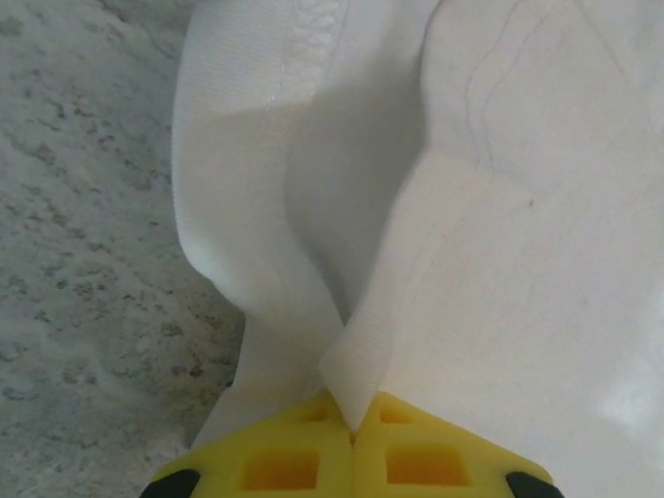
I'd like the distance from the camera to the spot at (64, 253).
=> 8.2 centimetres
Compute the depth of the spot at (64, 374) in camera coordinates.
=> 8.7 centimetres
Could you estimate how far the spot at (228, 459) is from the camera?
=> 6.8 centimetres
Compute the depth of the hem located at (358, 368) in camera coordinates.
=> 8.3 centimetres
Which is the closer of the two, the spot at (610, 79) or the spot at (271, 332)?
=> the spot at (271, 332)
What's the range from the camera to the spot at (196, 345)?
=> 9.5 centimetres
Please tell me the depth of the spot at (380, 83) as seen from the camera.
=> 9.1 centimetres
